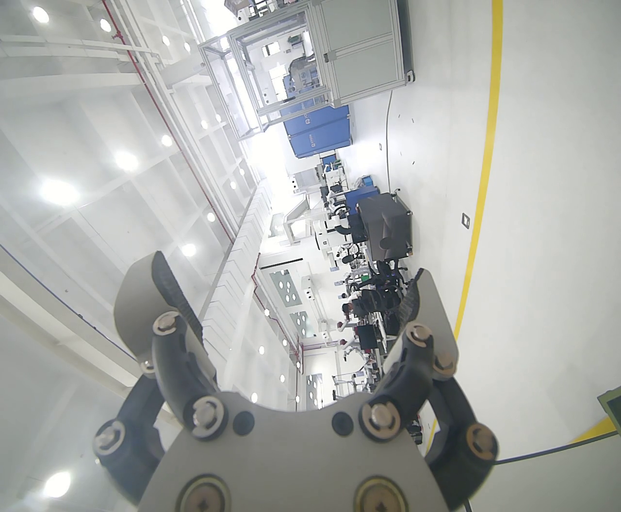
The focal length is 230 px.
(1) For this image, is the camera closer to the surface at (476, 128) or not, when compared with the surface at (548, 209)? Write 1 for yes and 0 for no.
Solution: 0
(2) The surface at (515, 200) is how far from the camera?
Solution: About 1.15 m.
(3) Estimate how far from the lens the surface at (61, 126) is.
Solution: About 3.05 m.
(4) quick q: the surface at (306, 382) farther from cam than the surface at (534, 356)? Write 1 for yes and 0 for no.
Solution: 1
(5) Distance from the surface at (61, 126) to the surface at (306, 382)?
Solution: About 8.30 m.
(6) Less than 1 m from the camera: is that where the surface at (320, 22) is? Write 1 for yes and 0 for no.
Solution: 0
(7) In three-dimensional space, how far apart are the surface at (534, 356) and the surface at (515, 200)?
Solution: About 0.88 m.
